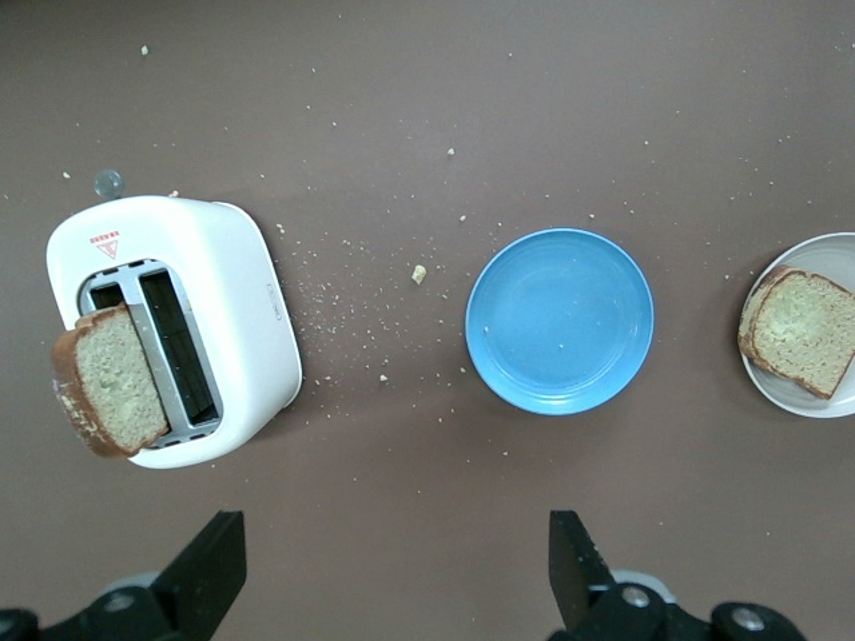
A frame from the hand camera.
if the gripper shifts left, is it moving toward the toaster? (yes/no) yes
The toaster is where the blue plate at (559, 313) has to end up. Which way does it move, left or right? left
